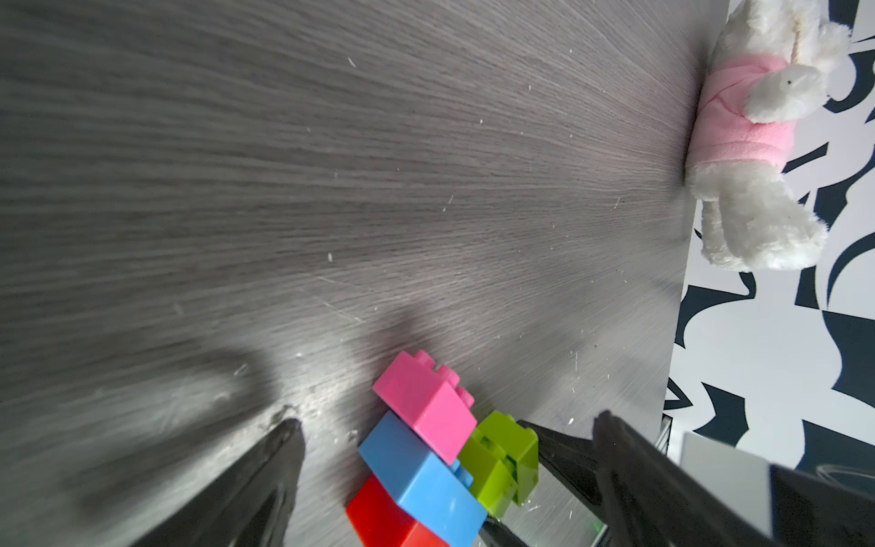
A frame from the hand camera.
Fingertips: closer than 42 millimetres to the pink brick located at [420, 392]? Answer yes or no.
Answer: yes
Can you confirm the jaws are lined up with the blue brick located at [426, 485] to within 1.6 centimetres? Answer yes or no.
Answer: no
